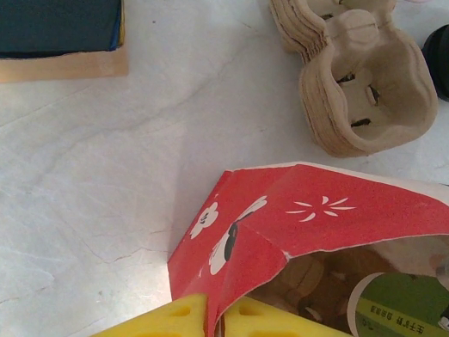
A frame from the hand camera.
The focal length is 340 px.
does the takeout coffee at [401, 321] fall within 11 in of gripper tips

Yes.

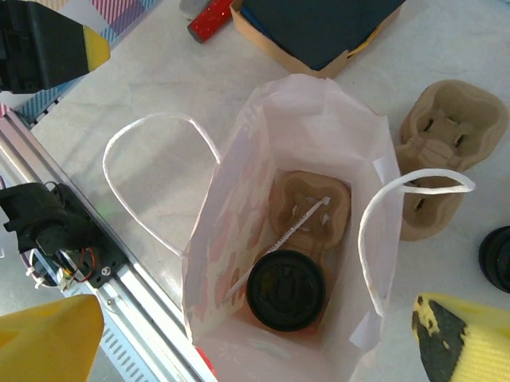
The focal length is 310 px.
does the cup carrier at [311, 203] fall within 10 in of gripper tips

No.

